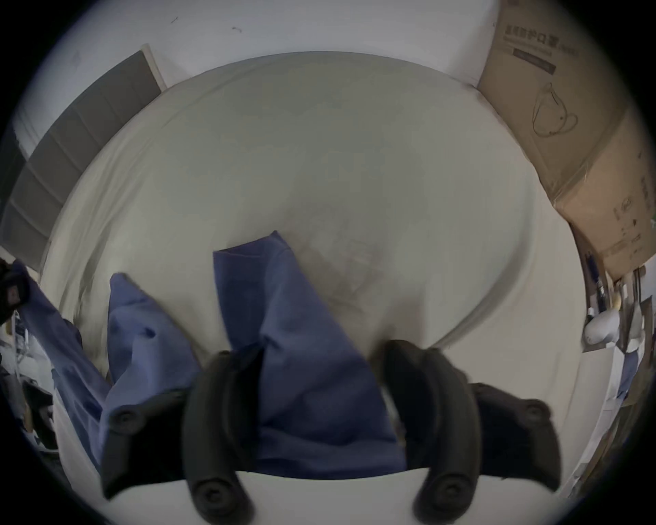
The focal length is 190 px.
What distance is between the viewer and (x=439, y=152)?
0.161 metres

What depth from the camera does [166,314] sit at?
0.103 m

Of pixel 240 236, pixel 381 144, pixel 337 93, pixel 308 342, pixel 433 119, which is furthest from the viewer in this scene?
pixel 337 93

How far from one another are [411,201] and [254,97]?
0.298 m

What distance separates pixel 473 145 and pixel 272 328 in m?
0.297

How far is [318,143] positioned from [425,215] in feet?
0.381

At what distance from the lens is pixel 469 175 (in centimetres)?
15.1

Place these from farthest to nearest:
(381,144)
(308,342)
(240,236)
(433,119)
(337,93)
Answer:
(337,93) → (433,119) → (381,144) → (240,236) → (308,342)

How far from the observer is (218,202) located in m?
0.137

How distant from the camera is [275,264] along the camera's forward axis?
11.2 cm

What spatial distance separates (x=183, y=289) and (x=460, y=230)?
20.6 cm

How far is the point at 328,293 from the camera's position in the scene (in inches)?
4.32

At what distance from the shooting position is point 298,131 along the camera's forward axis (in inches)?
6.74

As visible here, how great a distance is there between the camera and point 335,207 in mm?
132

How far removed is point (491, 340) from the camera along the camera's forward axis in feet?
0.309

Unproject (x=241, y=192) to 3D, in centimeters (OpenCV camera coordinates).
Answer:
(-6.9, -5.6, 14.0)

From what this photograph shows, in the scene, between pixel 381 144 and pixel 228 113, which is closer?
pixel 381 144

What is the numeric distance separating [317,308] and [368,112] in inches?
9.13

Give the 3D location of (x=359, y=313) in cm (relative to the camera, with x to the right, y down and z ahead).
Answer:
(1.8, 2.8, 10.5)

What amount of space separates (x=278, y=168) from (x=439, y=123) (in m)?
0.225

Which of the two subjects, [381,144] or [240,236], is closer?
[240,236]

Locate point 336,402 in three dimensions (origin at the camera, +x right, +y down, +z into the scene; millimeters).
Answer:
(4, 68, 79)

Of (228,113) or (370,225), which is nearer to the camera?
(370,225)
